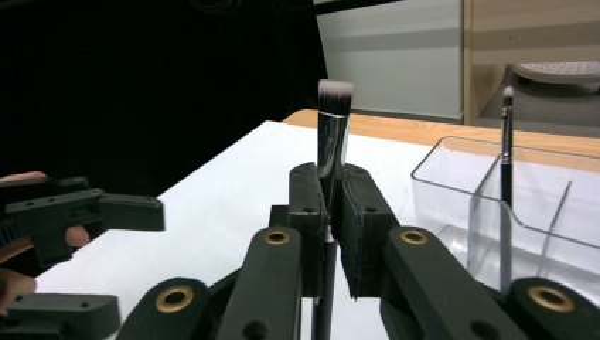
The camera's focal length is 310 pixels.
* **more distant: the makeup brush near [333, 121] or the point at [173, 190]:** the point at [173, 190]
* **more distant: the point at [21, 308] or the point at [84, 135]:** the point at [84, 135]
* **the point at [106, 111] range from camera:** 105.8 centimeters
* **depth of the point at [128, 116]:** 111.2 centimeters
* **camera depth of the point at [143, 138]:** 116.6 centimeters
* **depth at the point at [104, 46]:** 102.5 centimeters
